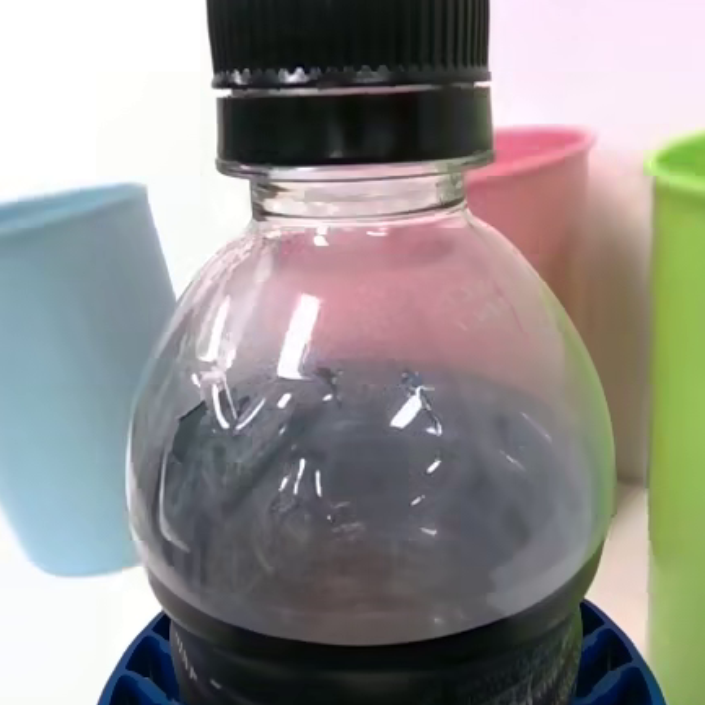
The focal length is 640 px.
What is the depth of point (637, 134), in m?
0.323
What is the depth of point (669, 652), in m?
0.253
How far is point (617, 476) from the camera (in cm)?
42.3
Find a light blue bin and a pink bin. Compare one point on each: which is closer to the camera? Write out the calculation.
Light blue bin: at (77, 306), depth ≈ 34.8 cm
Pink bin: at (538, 191), depth ≈ 25.2 cm
Compare the depths: 25.2 < 34.8
Closer to the camera: pink bin
